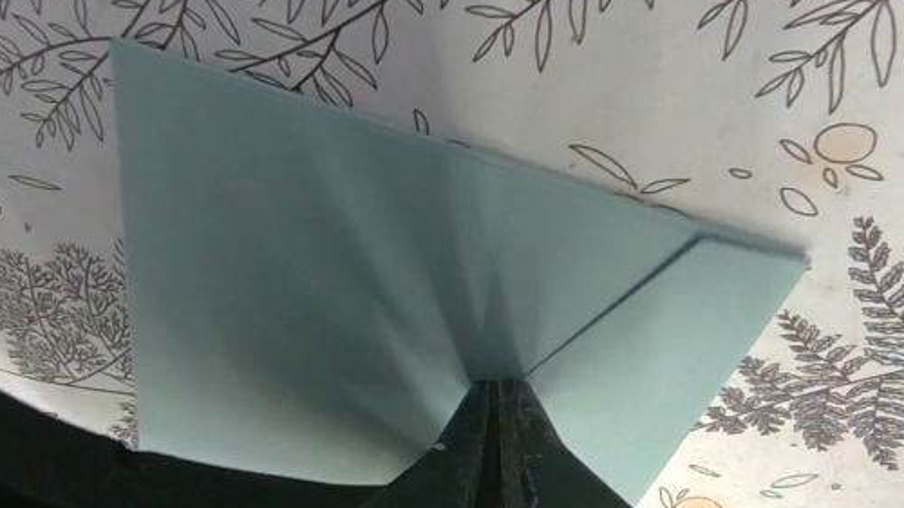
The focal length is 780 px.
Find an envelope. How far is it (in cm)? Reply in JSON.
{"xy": [367, 266], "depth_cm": 13.4}
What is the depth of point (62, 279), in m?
0.15
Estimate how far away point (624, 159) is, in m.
0.12
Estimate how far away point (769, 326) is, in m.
0.13
